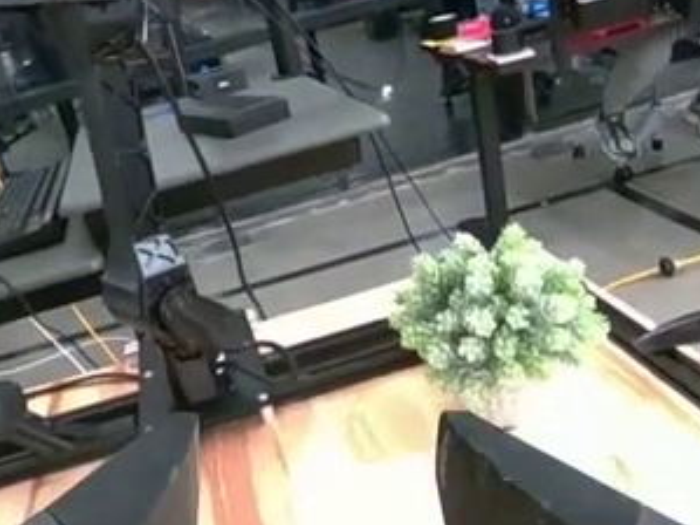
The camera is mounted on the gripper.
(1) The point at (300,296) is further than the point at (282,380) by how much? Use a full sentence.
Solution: The offset in depth of the point at (300,296) relative to the point at (282,380) is 2.16 m.
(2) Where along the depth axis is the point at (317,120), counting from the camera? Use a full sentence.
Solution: The camera is separated from the point at (317,120) by 1.10 m.
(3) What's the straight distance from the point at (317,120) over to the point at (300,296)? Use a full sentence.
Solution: The straight-line distance between the point at (317,120) and the point at (300,296) is 1.79 m.
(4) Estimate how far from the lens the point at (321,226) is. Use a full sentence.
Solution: In this image, the depth of the point at (321,226) is roughly 3.50 m.
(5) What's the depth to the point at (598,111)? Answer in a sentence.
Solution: The camera's distance to the point at (598,111) comes out to 3.70 m.
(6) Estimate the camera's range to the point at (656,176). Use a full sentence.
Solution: The point at (656,176) has a depth from the camera of 3.29 m.
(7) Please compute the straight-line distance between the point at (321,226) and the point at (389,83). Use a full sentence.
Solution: Measured in 3D, the distance from the point at (321,226) to the point at (389,83) is 0.76 m.
